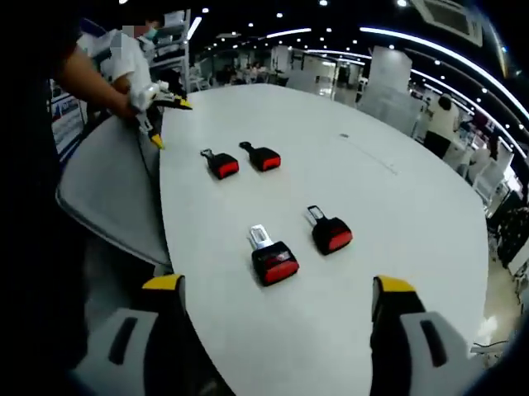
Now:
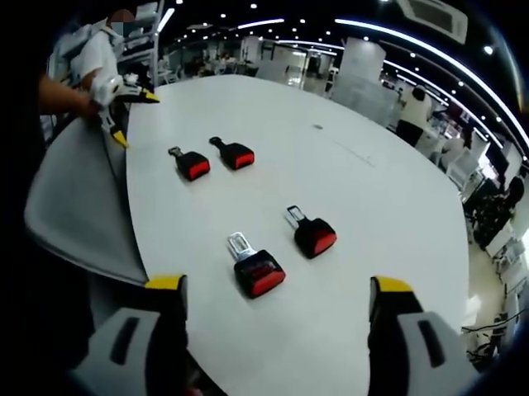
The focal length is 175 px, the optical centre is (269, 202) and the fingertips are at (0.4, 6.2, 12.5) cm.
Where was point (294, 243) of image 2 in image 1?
[311, 239]
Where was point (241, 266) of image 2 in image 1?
[258, 255]
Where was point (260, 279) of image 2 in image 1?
[275, 267]
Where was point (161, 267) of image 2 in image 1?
[184, 254]
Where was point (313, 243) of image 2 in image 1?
[329, 240]
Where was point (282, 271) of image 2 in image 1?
[296, 261]
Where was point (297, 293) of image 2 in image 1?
[311, 285]
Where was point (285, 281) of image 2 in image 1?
[299, 273]
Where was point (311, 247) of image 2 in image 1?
[326, 244]
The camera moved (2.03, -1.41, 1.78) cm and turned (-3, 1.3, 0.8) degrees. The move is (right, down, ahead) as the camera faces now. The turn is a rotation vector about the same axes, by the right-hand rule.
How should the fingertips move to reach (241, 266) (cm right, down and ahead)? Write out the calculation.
Same point in image 1: (258, 255)
Lens distortion: too large to triangulate
Estimated depth ≈ 18.7 cm
Right of the camera ≈ -3.2 cm
Down from the camera ≈ 7.3 cm
From the fingertips = (right, down, depth) − fingertips = (-3.2, 7.3, 18.7) − (0.4, 6.2, 12.5) = (-3.6, 1.1, 6.2) cm
Is that point where the fingertips would close? no
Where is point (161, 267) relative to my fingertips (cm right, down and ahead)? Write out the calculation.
Same point in image 1: (184, 254)
Lens distortion: too large to triangulate
Estimated depth ≈ 19.0 cm
Right of the camera ≈ -14.5 cm
Down from the camera ≈ 8.8 cm
From the fingertips = (right, down, depth) − fingertips = (-14.5, 8.8, 19.0) − (0.4, 6.2, 12.5) = (-14.9, 2.6, 6.5) cm
Is that point where the fingertips would close? no
